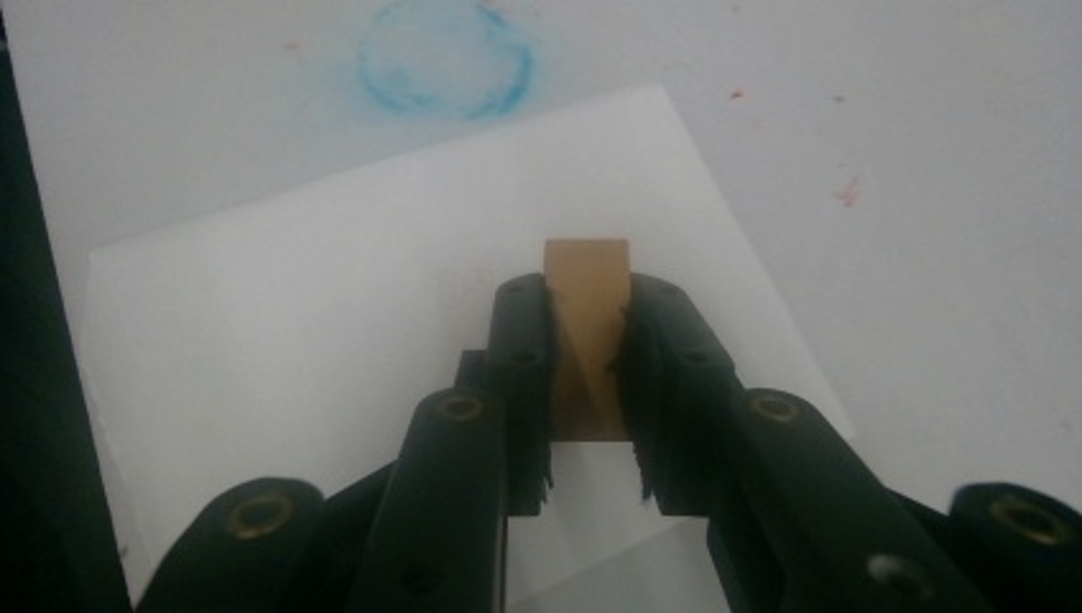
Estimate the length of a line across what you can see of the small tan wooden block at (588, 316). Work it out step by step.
Physical size: about 3.6 cm
Opposite edges: (588, 238), (588, 440)
Size in the image = 440 - 238 = 202 px
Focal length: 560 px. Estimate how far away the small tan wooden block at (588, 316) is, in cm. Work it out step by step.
Distance from the camera = focal length * physical size / size in the image = 560 * 3.6 / 202 = 10.0 cm
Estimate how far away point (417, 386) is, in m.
0.13
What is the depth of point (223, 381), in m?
0.12
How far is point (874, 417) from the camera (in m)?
0.14
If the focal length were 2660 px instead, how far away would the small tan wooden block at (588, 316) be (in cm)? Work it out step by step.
Distance from the camera = focal length * physical size / size in the image = 2660 * 3.6 / 202 = 47.4 cm
